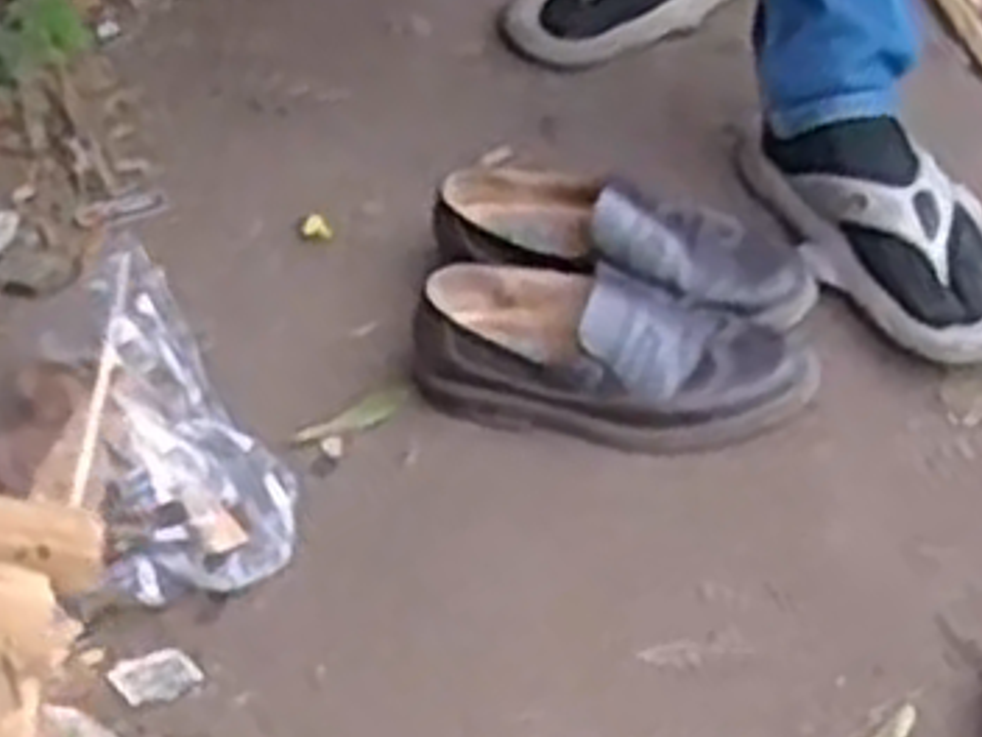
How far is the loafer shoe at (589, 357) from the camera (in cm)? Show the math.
Edges: (412, 318), (816, 391)
Real size parallel to the image plane ≈ 28.0 cm
Size in pixels = √((816 - 412)² + (391 - 318)²) = 411 px
Focal length ≈ 1880 px
Depth = focal length · real size / size in pixels = 1880 · 28.0 / 411 = 128.1 cm
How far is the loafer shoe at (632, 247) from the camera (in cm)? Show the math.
Edges: (435, 200), (814, 276)
Real size parallel to the image plane ≈ 27.2 cm
Size in pixels = √((814 - 435)² + (276 - 200)²) = 387 px
Depth = focal length · real size / size in pixels = 1880 · 27.2 / 387 = 132.1 cm
